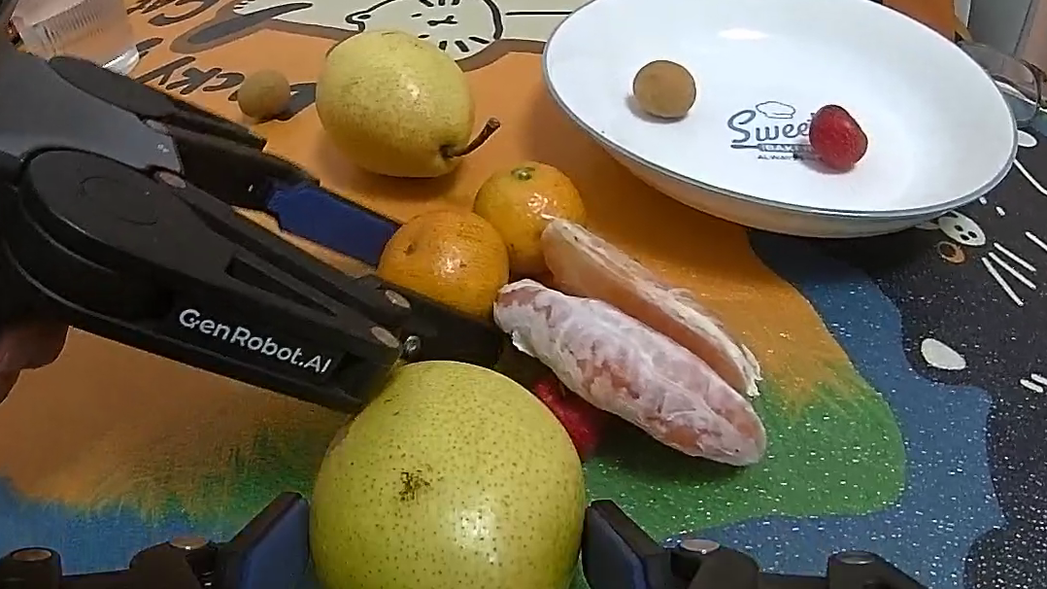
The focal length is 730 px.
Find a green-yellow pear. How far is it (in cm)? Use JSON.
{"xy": [447, 508], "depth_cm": 12.0}
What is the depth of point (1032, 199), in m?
0.244
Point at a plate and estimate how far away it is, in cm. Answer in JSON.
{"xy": [770, 51], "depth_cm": 32.2}
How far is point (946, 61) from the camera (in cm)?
26.2
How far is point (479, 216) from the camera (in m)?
0.246
